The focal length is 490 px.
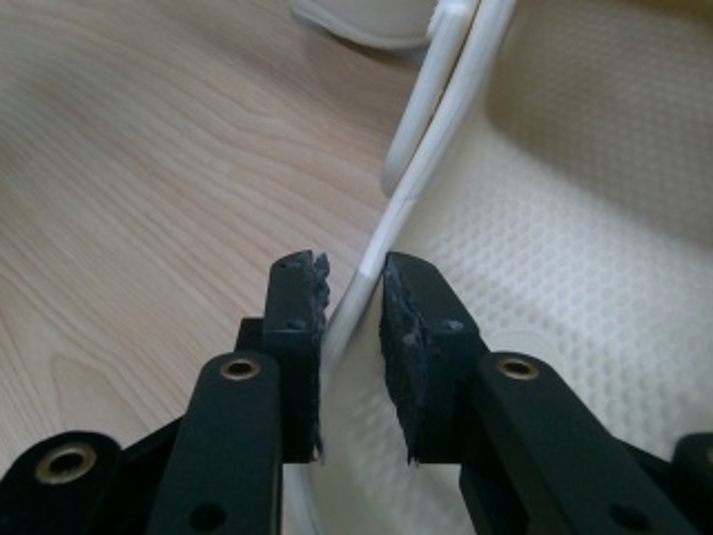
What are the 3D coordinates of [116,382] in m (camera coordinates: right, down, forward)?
(-0.084, 0.040, 0.163)

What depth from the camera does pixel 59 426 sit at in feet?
0.52

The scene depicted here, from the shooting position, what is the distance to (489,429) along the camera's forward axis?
0.07m

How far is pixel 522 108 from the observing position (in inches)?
7.35

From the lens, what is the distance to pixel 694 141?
0.555 ft

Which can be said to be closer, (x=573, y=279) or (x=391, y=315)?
(x=391, y=315)

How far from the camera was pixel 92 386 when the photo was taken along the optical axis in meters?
0.16

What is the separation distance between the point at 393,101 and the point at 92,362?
15.4cm

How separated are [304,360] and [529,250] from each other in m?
0.11

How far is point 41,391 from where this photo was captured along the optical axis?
0.17 meters

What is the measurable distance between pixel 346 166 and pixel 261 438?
145 mm

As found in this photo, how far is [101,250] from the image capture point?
0.621 ft

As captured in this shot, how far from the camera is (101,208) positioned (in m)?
0.20

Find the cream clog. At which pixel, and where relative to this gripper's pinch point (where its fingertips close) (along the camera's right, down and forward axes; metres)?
(620,324), offset (0.078, 0.010, 0.035)

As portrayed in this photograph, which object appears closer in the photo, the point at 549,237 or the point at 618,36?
the point at 549,237

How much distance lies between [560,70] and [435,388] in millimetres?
159

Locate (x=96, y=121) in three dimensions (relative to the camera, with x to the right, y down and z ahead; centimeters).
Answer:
(-12.7, -7.1, 22.4)

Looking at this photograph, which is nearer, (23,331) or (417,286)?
(417,286)
